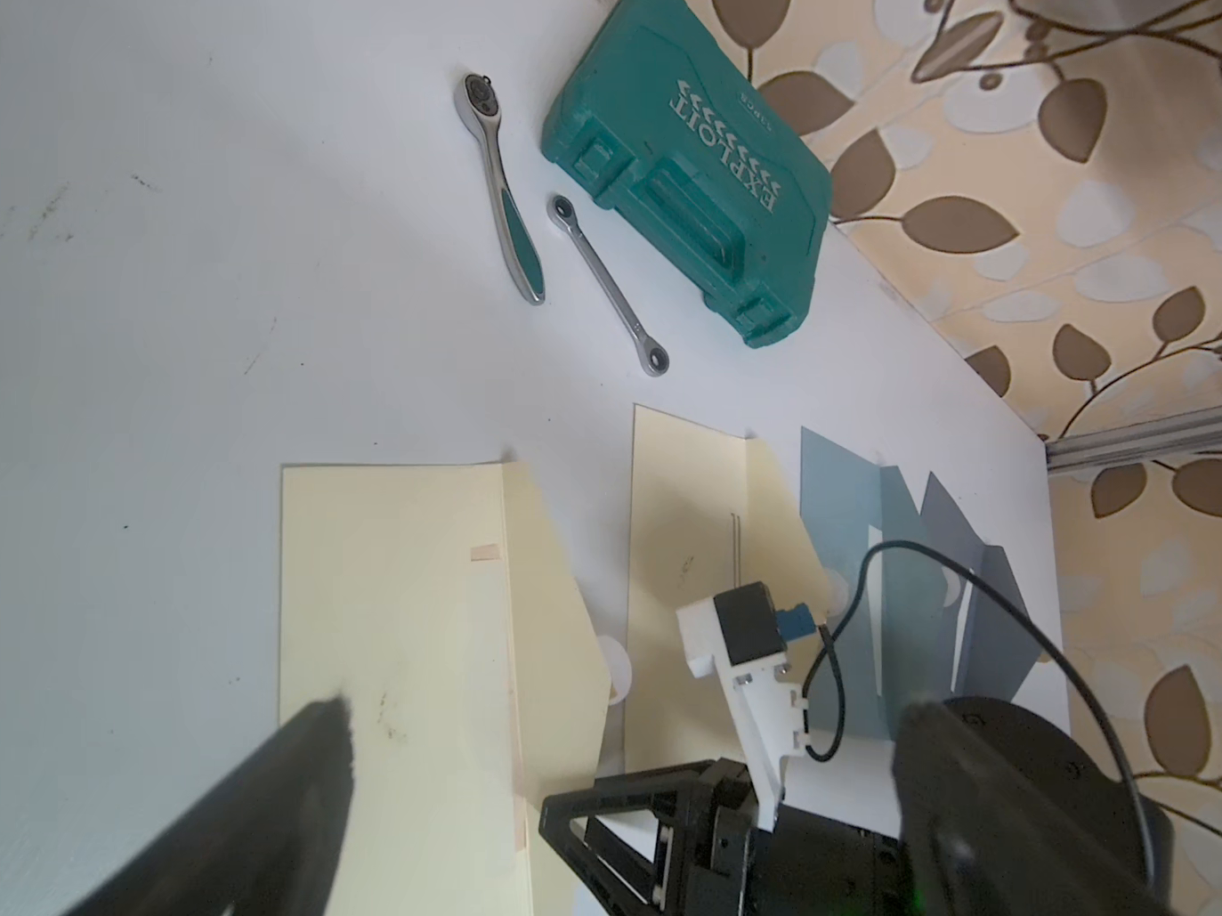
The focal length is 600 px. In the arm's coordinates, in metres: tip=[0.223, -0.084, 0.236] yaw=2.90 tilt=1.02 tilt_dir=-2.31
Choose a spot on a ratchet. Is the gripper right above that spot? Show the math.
Ratchet: at (654, 359)
Where the gripper would land: (306, 678)
Error right in the image ~ 0.194 m
Error up in the image ~ 0.195 m
Image right, in the arm's axes = (cos(yaw), sin(yaw)) = (cos(2.90), sin(2.90)) = (-0.971, 0.239)
Image up, in the arm's axes = (-sin(yaw), cos(yaw)) = (-0.239, -0.971)
Move = error right * image right + error up * image up = 0.194 * (-0.971, 0.239) + 0.195 * (-0.239, -0.971) = (-0.235, -0.143) m
Target = tip + move = (0.223, -0.084) + (-0.235, -0.143) = (-0.012, -0.227) m
Distance to move = sqrt((-0.235)**2 + (-0.143)**2) = 0.275 m
Lined up (within 0.02 m)? 0.275 >= 0.02, so no
